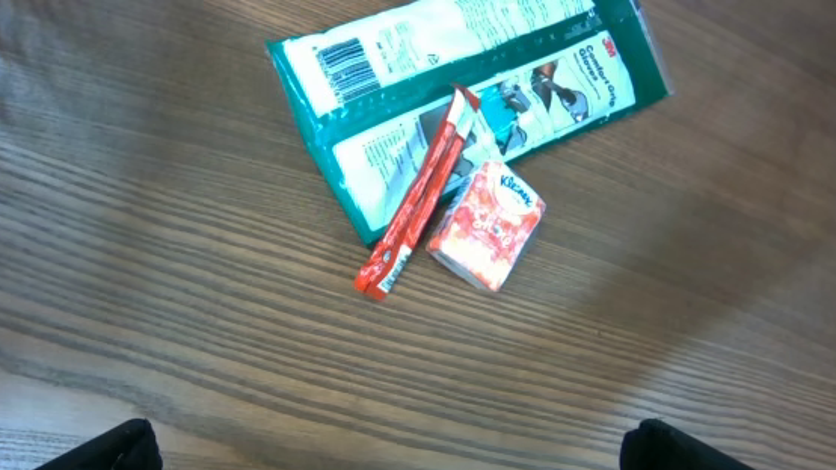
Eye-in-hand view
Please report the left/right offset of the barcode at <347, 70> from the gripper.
3.2 centimeters to the left
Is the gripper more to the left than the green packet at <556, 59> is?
yep
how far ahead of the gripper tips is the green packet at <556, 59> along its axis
about 32.2 centimeters
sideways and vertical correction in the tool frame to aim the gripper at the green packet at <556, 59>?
11.7 centimeters to the right / 5.5 centimeters up
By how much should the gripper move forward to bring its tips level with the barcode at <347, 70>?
about 26.7 centimeters
